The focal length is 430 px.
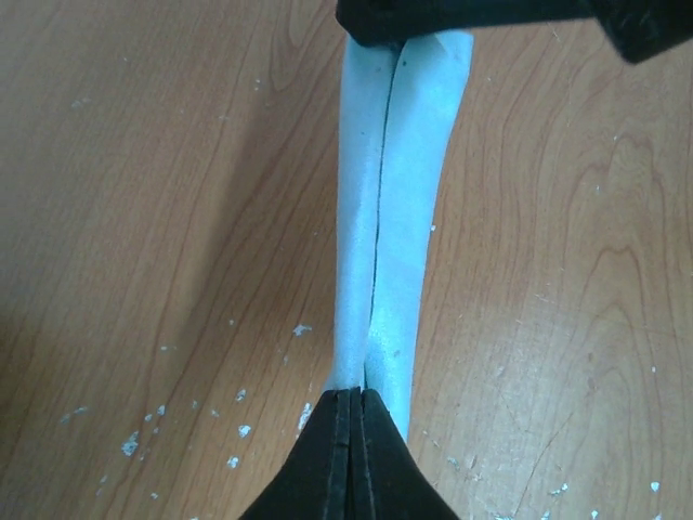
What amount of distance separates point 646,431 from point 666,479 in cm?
2.0

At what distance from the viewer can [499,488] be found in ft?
0.563

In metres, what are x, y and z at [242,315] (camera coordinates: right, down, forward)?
(-0.042, 0.023, 0.179)

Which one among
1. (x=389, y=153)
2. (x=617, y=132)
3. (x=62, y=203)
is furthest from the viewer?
(x=617, y=132)

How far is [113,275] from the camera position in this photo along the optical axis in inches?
6.99

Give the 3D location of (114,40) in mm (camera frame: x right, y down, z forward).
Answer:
(-110, -106, 201)

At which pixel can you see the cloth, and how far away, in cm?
(389,218), 13.5 cm

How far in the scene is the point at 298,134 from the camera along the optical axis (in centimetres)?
19.9

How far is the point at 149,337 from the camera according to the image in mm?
173

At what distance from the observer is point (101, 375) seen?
0.168 m

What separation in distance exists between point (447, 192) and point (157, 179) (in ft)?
0.435

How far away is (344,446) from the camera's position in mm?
71

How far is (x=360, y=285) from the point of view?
0.095 metres

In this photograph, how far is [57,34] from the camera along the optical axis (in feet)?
0.654

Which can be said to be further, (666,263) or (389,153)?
(666,263)

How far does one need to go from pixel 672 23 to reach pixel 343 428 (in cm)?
8.6

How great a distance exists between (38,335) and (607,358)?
0.243 metres

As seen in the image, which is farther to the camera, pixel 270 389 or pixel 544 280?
pixel 544 280
